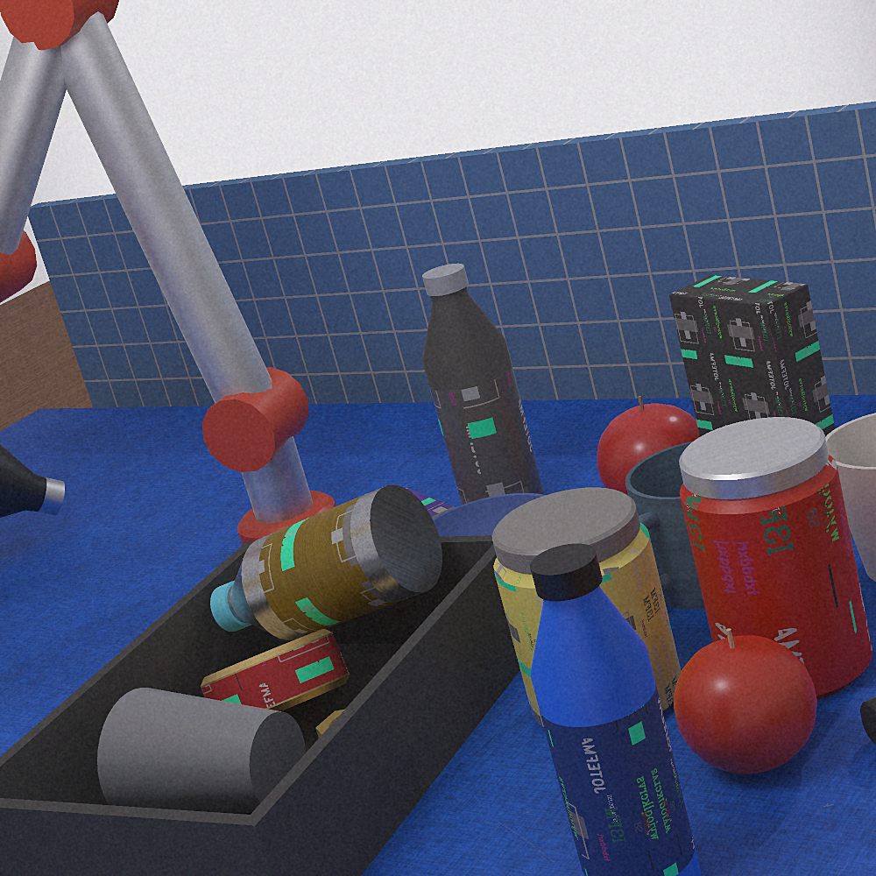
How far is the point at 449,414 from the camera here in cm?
123.1

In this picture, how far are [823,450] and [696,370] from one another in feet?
0.81

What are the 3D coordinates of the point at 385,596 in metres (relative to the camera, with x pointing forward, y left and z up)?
(1.022, 0.031, -0.092)

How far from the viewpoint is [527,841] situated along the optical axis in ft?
2.92

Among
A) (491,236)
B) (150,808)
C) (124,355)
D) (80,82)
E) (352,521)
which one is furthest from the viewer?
(124,355)

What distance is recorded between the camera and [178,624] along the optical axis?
1.09 m

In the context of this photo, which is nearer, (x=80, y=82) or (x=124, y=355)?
(x=80, y=82)

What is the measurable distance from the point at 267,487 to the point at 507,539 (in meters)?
0.37

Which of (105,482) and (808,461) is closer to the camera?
(808,461)

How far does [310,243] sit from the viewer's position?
1686mm

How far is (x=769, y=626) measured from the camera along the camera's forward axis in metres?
0.93

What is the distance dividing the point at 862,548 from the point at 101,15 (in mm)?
621

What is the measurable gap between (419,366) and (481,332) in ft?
1.52

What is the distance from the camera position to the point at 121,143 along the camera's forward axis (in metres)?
1.21

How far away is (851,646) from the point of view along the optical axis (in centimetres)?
93.9

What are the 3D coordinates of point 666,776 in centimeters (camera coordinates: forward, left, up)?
(79.6, -10.3, -15.3)

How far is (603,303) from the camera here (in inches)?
60.17
